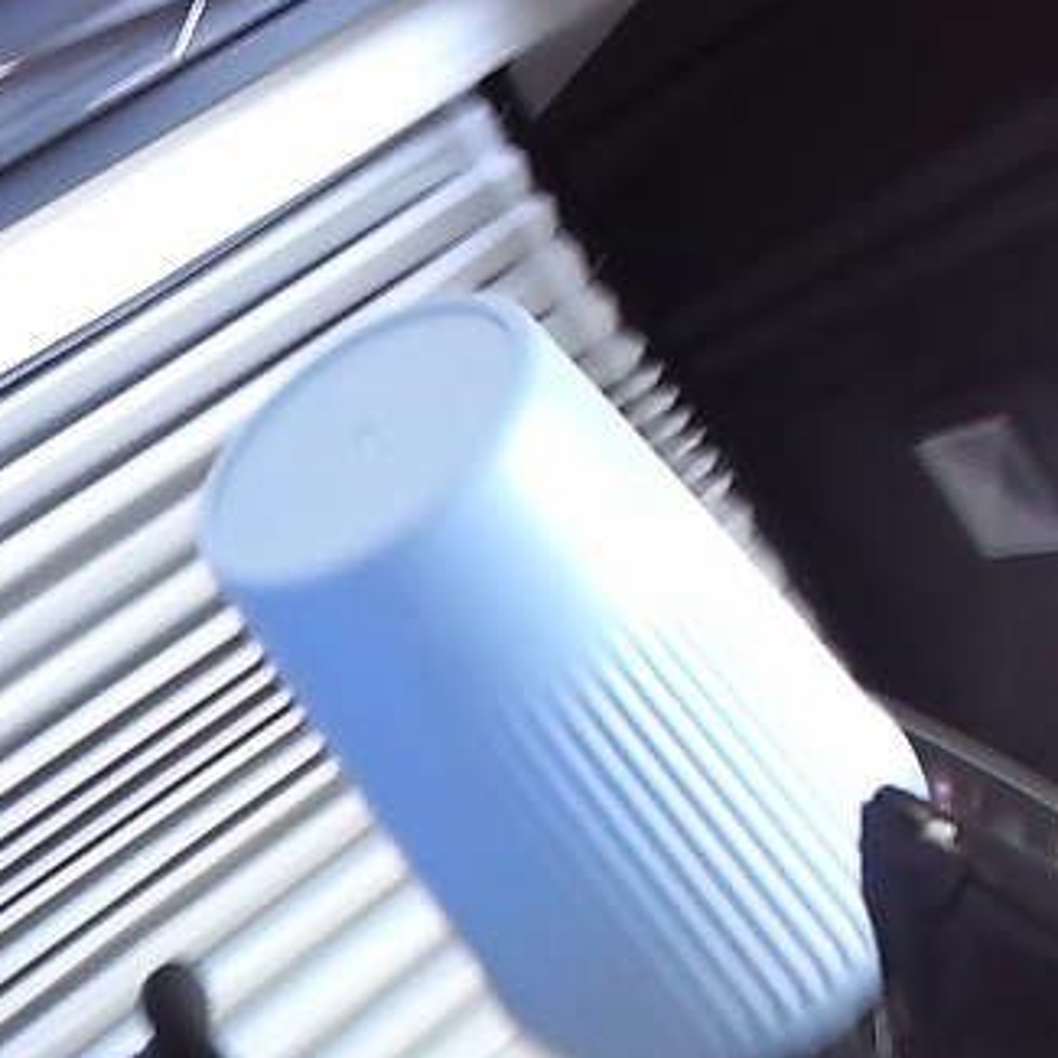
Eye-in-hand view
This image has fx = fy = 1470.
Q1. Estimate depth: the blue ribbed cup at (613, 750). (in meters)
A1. 0.236 meters from the camera.

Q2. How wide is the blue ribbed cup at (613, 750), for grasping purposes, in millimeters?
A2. Roughly 78 millimeters.

